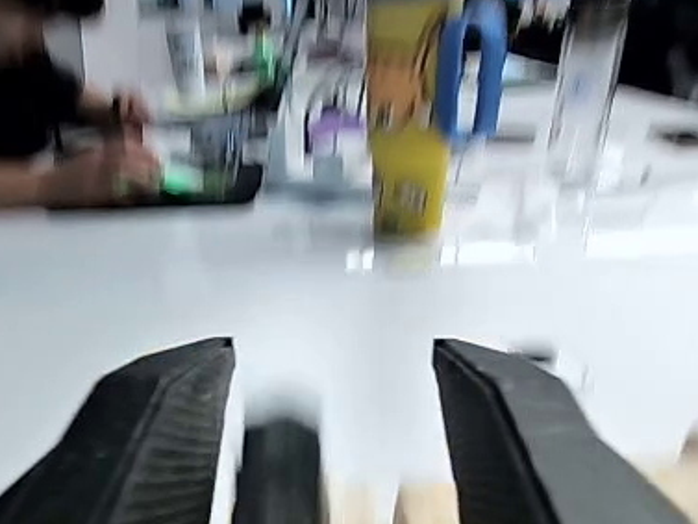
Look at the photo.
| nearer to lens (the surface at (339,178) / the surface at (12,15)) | the surface at (339,178) |
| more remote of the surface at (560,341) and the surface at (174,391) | the surface at (560,341) |
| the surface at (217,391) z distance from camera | 3.5 inches |
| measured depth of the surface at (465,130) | 19.9 inches |
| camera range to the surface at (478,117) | 18.9 inches |
